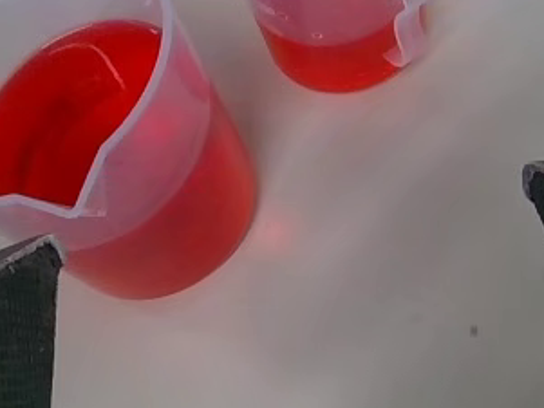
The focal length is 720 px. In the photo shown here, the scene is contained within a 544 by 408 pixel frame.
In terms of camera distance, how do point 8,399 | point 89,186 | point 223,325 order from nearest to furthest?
point 8,399
point 89,186
point 223,325

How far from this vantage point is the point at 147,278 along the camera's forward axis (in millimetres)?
240

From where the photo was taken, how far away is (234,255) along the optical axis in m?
0.258

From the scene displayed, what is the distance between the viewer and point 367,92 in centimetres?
27.5

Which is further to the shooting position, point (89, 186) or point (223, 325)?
point (223, 325)

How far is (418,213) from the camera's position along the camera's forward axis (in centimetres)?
25.2

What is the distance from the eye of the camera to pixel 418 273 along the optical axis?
0.243 m

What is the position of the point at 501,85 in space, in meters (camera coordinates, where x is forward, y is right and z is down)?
(0.267, 0.084, -0.044)

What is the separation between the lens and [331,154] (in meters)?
0.268

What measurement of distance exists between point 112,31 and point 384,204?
4.41 inches

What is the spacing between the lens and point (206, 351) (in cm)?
24.4

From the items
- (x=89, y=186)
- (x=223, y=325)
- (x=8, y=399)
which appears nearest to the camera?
(x=8, y=399)

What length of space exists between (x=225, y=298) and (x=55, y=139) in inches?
3.18

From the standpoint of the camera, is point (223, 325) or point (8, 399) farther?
point (223, 325)

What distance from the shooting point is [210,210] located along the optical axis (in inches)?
9.07

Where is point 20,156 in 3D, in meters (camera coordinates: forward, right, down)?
(0.236, -0.085, -0.016)

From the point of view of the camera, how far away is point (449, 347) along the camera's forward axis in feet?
0.757

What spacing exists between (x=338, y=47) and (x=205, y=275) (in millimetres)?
93

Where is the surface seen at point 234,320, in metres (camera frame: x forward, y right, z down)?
(0.247, -0.013, 0.040)

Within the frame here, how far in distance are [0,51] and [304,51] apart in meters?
0.104

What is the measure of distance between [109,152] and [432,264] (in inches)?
4.79

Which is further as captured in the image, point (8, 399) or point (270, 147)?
point (270, 147)
